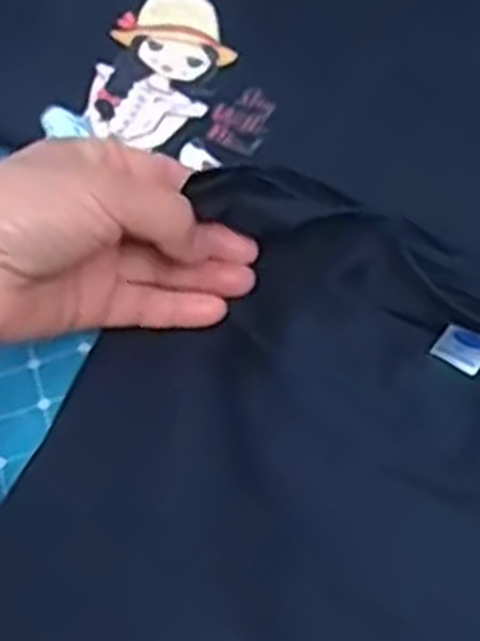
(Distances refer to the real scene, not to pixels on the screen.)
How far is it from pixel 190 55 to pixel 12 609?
0.844 feet

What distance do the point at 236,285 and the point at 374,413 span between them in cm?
8.4

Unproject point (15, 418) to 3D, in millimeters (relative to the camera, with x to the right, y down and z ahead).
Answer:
(-89, 39, 405)

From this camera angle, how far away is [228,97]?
461 mm

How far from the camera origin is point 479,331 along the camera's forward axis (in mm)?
387

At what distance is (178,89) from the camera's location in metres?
0.463

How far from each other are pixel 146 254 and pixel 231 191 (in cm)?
4.4

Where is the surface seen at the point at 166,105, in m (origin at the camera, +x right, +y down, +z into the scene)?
(-0.033, -0.096, 0.459)

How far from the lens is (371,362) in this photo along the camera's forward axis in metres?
0.393

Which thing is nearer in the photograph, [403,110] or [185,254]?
[185,254]

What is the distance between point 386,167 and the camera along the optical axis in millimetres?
436

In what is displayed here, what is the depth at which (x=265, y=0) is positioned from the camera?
483mm

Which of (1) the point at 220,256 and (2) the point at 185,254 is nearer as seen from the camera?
(2) the point at 185,254

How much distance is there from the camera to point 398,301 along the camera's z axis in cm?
39.6

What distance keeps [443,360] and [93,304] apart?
0.462 feet

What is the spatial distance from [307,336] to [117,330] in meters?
0.078

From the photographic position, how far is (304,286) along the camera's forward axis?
1.357ft

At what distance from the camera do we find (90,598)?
338 millimetres

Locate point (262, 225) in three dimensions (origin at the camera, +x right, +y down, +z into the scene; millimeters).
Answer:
(9, -37, 400)

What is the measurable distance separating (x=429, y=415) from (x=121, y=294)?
0.131 meters
